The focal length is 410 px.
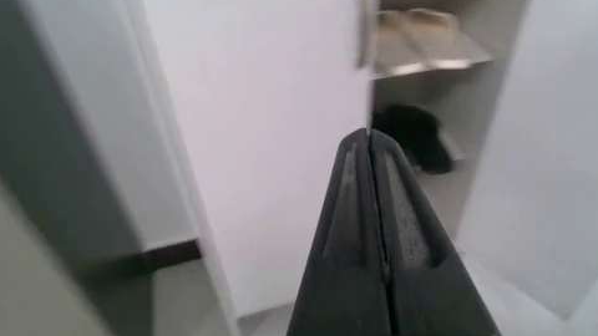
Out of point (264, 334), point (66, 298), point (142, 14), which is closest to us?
point (142, 14)

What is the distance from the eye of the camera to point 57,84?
61.5 centimetres

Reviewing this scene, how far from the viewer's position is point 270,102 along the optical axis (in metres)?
0.506

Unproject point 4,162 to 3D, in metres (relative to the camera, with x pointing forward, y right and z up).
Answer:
(0.456, -0.307, 0.006)

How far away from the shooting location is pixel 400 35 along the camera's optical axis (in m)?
0.592

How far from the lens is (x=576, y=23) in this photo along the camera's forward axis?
18.34 inches

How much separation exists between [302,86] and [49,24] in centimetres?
37.0

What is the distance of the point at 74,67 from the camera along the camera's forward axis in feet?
2.068

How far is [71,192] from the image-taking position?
0.601 meters

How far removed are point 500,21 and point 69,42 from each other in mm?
610

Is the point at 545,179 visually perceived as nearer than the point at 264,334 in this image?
Yes

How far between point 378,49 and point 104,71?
1.351 feet

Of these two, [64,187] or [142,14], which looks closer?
[142,14]

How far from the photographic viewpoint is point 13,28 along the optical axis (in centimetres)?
52.2

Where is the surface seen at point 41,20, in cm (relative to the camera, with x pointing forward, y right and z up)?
(58.3, -34.8, 20.1)

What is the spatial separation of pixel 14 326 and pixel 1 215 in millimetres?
207

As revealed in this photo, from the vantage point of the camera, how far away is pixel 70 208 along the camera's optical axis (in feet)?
1.930

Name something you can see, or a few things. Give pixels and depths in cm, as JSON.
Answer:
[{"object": "slippers", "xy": [424, 37], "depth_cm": 58.7}]
